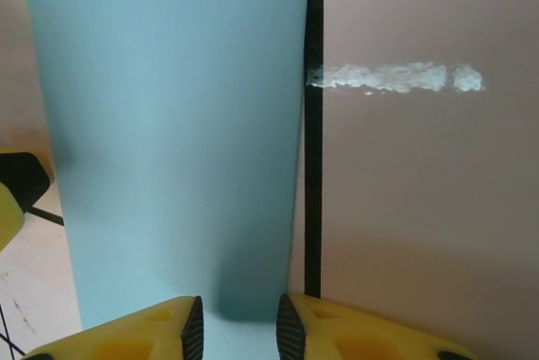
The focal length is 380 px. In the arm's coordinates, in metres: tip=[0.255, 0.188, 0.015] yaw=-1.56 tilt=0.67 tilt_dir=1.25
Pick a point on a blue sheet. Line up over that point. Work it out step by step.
Blue sheet: at (170, 38)
Where the gripper would land: (258, 301)
Gap right in the picture ≈ -0.024 m
Gap up in the picture ≈ 0.065 m
Picture right, in the arm's axes = (cos(yaw), sin(yaw)) = (cos(-1.56), sin(-1.56)) = (0.011, -1.000)
Picture up, in the arm's axes = (-sin(yaw), cos(yaw)) = (1.000, 0.011)
Move = gap right * picture right + gap up * picture up = -0.024 * (0.011, -1.000) + 0.065 * (1.000, 0.011) = (0.065, 0.025) m
Goal = tip + move = (0.255, 0.188) + (0.065, 0.025) = (0.320, 0.213) m
Length of the move = sqrt(0.065^2 + 0.025^2) = 0.070 m
Lined up to begin with (within 0.02 m)? 0.070 >= 0.02, so no
